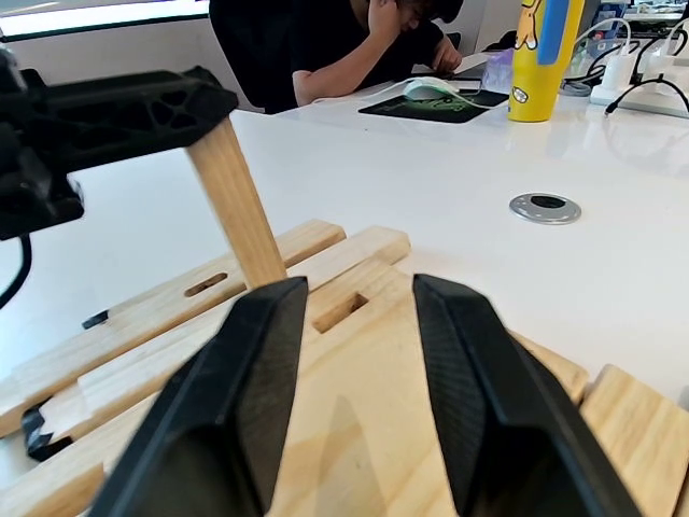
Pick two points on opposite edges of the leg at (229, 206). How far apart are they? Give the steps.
Physical size ≈ 2.3 cm
Opposite edges: (214, 213), (258, 196)
Size in pixels = √((258 - 214)² + (213 - 196)²) = 47 px
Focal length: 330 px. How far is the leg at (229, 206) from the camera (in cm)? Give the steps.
Distance from the camera = focal length × physical size / size in pixels = 330 × 2.3 / 47 = 16.1 cm
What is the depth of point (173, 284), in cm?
22.3
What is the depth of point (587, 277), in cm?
21.9
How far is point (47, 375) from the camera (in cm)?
16.7
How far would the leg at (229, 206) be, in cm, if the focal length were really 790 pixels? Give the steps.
Distance from the camera = focal length × physical size / size in pixels = 790 × 2.3 / 47 = 38.7 cm
